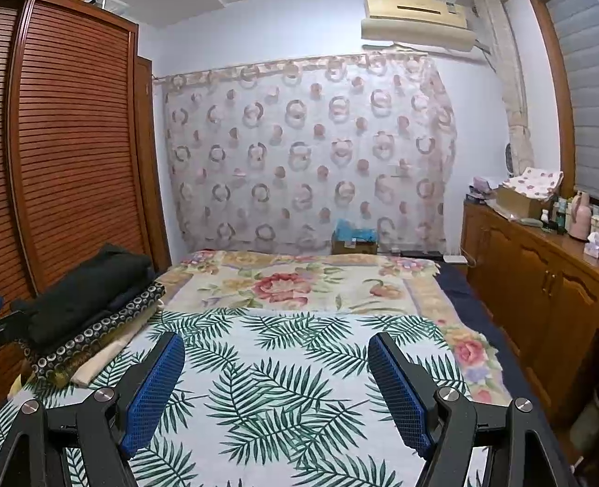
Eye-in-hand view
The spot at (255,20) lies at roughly 171.4 cm from the camera.
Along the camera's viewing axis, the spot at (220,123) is 198.5 cm out.
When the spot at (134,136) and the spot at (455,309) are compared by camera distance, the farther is the spot at (134,136).
